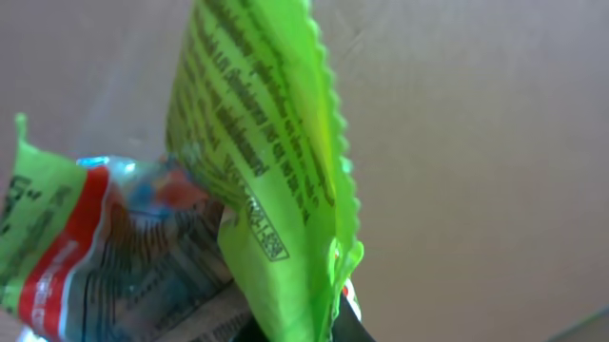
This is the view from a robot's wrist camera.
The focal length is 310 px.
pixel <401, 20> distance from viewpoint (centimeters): 26
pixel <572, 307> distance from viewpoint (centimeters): 53
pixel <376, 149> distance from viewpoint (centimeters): 32
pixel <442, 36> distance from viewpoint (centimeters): 28
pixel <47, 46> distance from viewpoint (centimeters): 23
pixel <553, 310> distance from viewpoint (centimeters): 53
